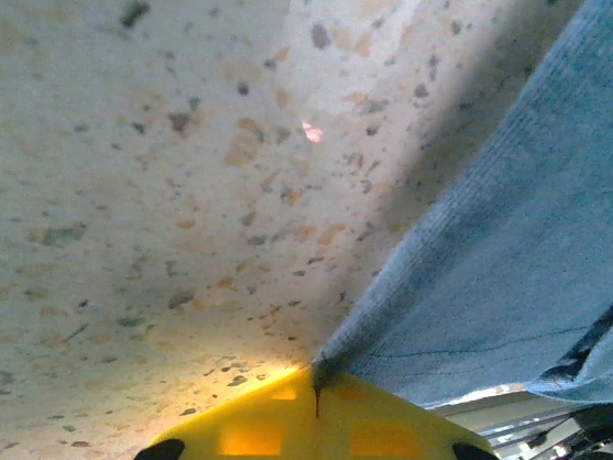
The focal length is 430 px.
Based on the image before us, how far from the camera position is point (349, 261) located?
69mm

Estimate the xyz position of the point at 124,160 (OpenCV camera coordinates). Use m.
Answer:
(-0.018, -0.007, 0.043)

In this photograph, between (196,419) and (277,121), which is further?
(196,419)

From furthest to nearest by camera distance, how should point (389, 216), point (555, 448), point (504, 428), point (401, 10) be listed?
point (555, 448), point (504, 428), point (389, 216), point (401, 10)

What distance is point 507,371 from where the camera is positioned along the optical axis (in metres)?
0.13

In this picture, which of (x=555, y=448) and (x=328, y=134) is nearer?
(x=328, y=134)

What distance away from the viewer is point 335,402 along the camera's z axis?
7.4cm

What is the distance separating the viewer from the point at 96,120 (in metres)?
0.04

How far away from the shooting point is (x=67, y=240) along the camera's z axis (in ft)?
0.16

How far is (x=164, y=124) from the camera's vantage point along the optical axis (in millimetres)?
42

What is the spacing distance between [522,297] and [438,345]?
0.02 m

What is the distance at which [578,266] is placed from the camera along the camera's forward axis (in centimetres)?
9.6

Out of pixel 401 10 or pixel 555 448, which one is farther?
pixel 555 448

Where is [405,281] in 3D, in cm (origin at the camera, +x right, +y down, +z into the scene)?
(1.7, 0.9, 7.4)

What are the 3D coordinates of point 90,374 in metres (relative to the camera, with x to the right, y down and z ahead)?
(-0.034, 0.023, 0.067)

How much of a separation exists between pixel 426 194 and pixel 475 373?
0.261 ft

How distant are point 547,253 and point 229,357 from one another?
0.07 m

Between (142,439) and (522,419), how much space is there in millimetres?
226

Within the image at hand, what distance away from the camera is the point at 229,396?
8.9 cm

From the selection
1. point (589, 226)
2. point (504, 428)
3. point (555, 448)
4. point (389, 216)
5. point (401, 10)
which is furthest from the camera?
point (555, 448)

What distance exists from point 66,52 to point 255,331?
0.05 metres

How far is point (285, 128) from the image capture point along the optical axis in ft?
0.15

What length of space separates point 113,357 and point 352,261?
0.04 m
